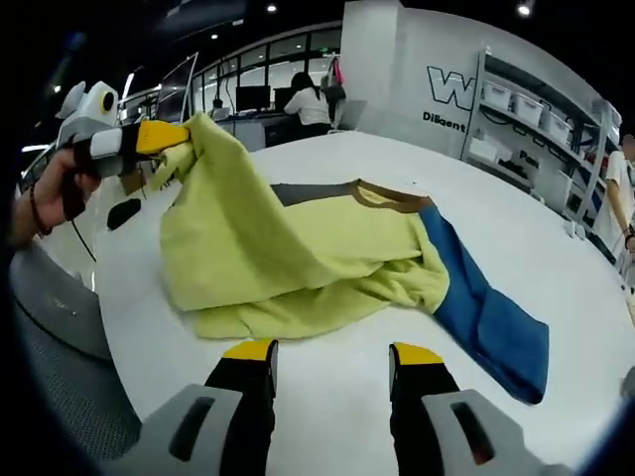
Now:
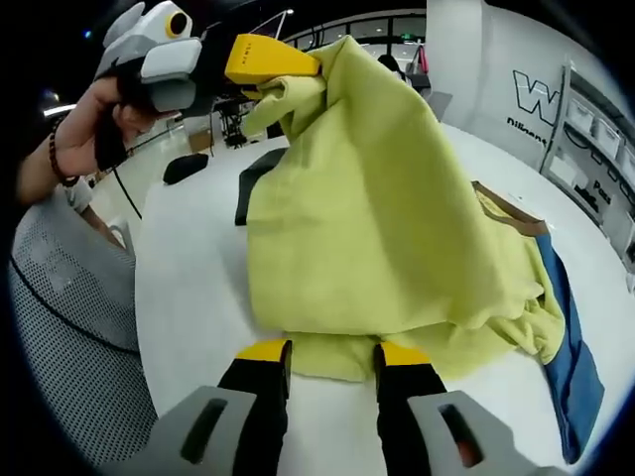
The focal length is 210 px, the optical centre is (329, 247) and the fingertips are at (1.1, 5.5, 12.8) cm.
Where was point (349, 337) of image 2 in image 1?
[236, 306]
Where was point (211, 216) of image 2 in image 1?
[146, 250]
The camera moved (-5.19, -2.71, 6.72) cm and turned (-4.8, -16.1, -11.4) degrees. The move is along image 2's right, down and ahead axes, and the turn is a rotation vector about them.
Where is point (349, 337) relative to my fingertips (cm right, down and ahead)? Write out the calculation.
Same point in image 1: (236, 306)
Lens distortion: small
Corrected for the turn = (236, 306) rotated by (4.8, 16.1, 11.4) degrees = (294, 271)
Disparity in y = 271 − 337 = -66 px
Pixels from centre = 271 − 247 = 24 px
Depth = (focal length × move down − pixels from centre × move ahead) ÷ disparity = (210 × (-2.71) − 24 × 6.72) ÷ (-66) = (-569.1 − 161.28) ÷ (-66) = -730.38 ÷ (-66) = 11.1 cm
Right of the camera ≈ 1.1 cm
Down from the camera ≈ 5.1 cm
From the fingertips = (right, down, depth) − fingertips = (1.1, 5.1, 11.1) − (1.1, 5.5, 12.8) = (0.0, -0.4, -1.7) cm
If I closed now, would that point be between the fingertips? yes
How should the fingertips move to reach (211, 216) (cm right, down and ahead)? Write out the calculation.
Same point in image 1: (146, 250)
Lens distortion: too large to triangulate
Estimated depth ≈ 21.1 cm
Right of the camera ≈ -13.5 cm
Down from the camera ≈ -3.6 cm
From the fingertips = (right, down, depth) − fingertips = (-13.5, -3.6, 21.1) − (1.1, 5.5, 12.8) = (-14.6, -9.1, 8.3) cm
If I closed now, would that point be between the fingertips? no
